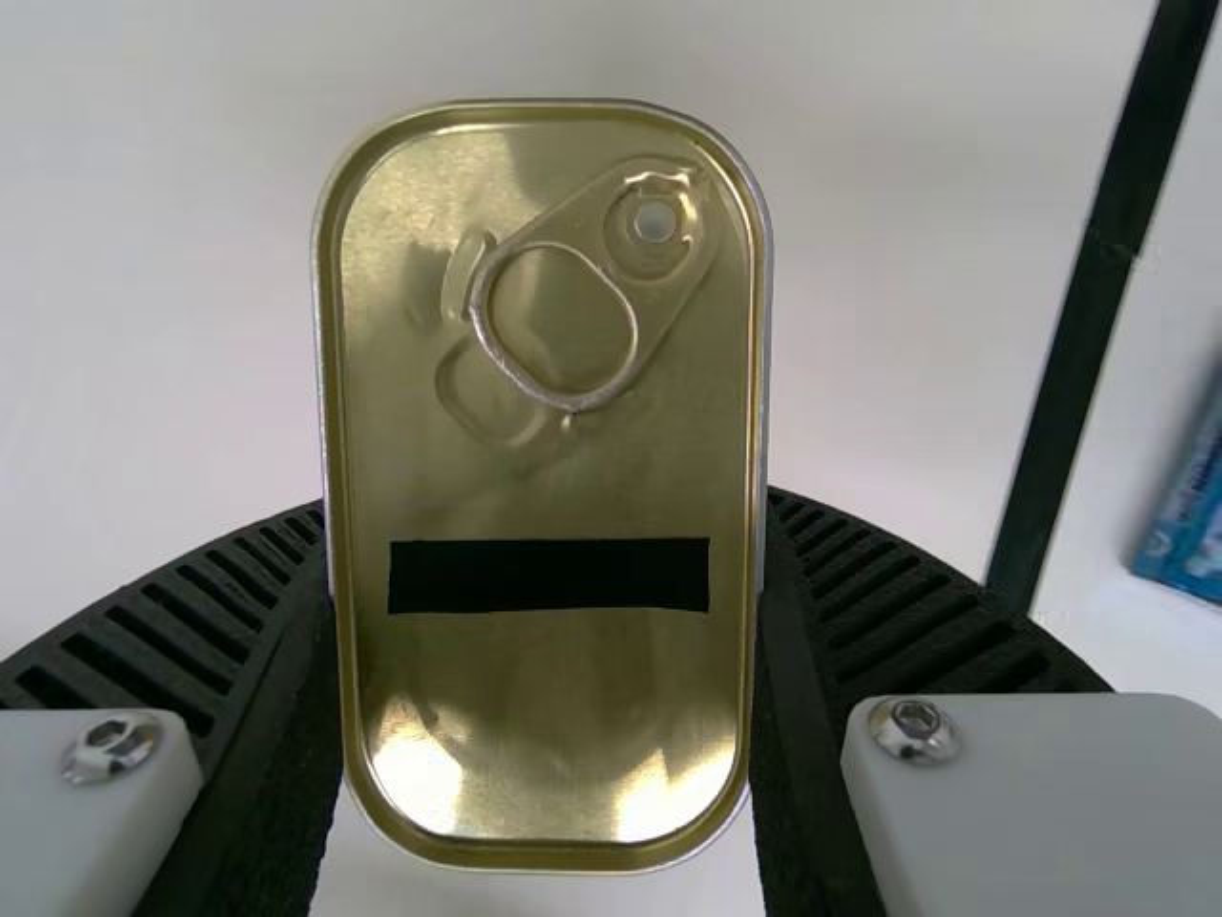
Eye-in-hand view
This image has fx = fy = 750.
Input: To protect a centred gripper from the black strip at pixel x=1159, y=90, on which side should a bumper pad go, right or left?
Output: Right
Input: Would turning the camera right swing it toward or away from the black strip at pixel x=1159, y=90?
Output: Toward
